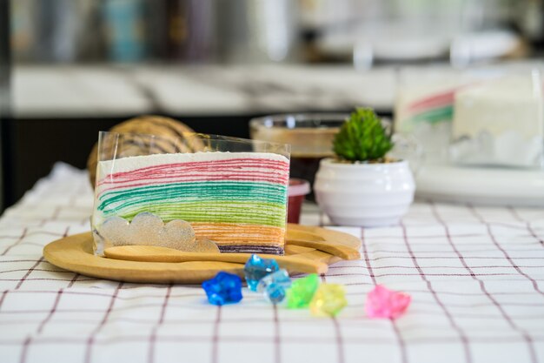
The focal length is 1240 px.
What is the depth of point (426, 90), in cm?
111.6
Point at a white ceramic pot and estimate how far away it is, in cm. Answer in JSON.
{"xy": [364, 192], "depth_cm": 90.7}
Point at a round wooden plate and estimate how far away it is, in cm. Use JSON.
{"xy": [192, 272], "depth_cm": 73.0}
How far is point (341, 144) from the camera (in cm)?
92.6
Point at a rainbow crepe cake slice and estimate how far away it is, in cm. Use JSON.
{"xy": [202, 195], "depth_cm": 77.8}
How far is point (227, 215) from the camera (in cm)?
77.3
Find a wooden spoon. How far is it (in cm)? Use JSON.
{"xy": [198, 256], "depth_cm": 75.1}
